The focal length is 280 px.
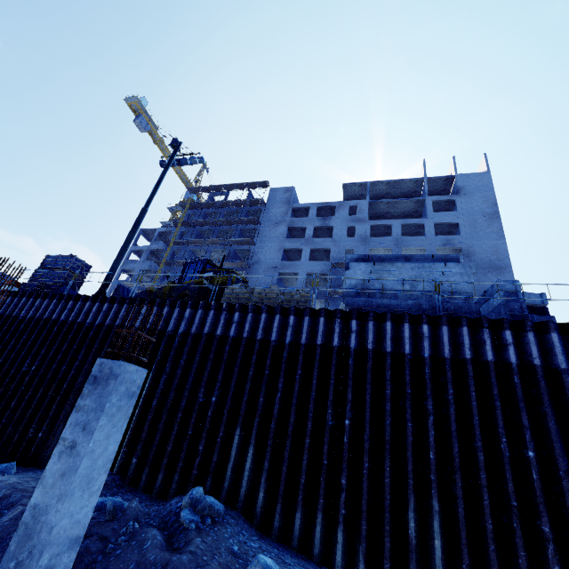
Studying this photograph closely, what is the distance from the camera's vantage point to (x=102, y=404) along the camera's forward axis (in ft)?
14.9

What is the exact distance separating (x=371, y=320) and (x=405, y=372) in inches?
67.8

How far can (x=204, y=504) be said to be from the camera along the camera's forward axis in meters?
6.37

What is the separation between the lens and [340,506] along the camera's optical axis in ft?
22.0

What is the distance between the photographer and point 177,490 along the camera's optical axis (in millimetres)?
7773

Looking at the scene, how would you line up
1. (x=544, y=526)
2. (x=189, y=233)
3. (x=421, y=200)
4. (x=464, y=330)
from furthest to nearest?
(x=189, y=233), (x=421, y=200), (x=464, y=330), (x=544, y=526)

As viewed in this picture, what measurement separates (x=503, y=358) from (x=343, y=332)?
13.6 ft

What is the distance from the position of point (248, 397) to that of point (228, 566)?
152 inches

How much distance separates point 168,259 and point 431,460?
46133 mm

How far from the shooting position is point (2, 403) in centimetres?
1063

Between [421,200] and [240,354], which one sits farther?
[421,200]

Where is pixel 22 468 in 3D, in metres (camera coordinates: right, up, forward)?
(-8.25, -5.81, 8.96)

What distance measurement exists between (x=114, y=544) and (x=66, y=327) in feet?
30.1

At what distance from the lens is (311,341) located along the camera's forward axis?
29.4 feet

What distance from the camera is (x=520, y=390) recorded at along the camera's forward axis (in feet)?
22.7

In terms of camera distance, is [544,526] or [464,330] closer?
[544,526]

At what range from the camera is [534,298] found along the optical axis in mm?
8398

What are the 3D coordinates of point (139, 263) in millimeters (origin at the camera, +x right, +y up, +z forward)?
(-24381, 3504, 47719)

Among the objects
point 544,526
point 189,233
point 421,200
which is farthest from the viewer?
point 189,233

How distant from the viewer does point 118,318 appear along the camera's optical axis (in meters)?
11.2

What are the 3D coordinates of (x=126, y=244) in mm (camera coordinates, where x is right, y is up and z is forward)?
(-8099, 2076, 14602)

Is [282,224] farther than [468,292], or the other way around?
[282,224]

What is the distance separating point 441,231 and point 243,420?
40.2 m
